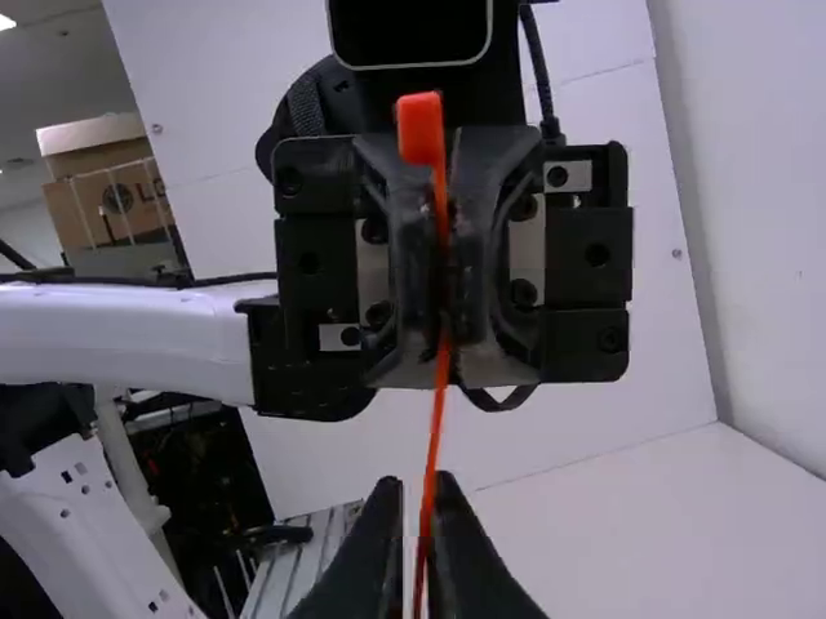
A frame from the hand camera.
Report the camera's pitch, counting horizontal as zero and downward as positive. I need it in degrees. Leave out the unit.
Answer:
10
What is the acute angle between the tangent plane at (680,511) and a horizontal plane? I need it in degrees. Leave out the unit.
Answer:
0
